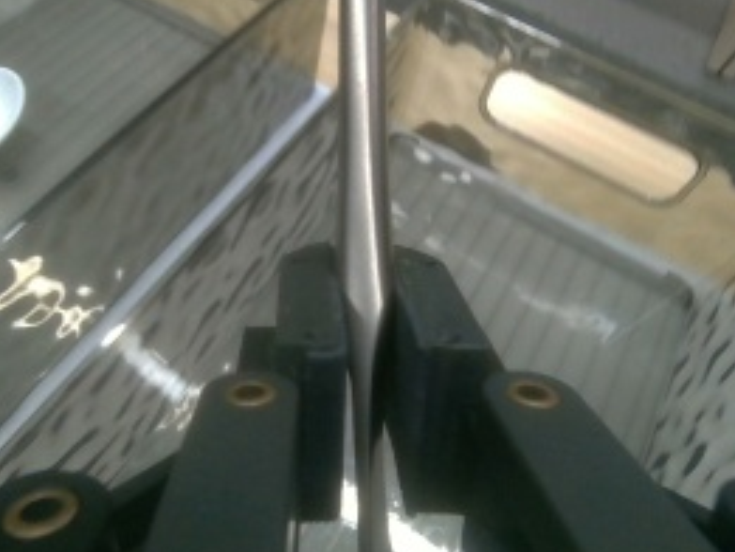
Prompt: At what distance from the camera does the point at column 232, row 150 appear? Reply in plain English.
Response: Its depth is about 23.9 cm.

Prompt: Tell me the distance between the point at column 666, row 173 and the point at column 83, row 316. Reply in plain English.
Response: Estimated: 21.8 cm.

Prompt: Estimate the real-world distance between the point at column 232, row 150 and the point at column 432, row 116. Reply in plain English.
Response: Around 9.1 cm, point to point.

Prompt: Pick the farther one: the point at column 666, row 173 or the point at column 153, row 209. Reply in plain English.
Response: The point at column 666, row 173 sits farther back.

Prompt: Distance of the point at column 83, row 316 from the lens? Reply in plain English.
Response: Depth: 20.1 cm.

Prompt: Looking at this photo, would you say the point at column 147, row 195 is nearer to the camera than the point at column 370, row 443?
Response: nope

Prompt: Give an estimate of the distance between the point at column 147, row 195 and the point at column 153, row 209. Reply in plain English.
Response: Estimated: 0.9 cm.

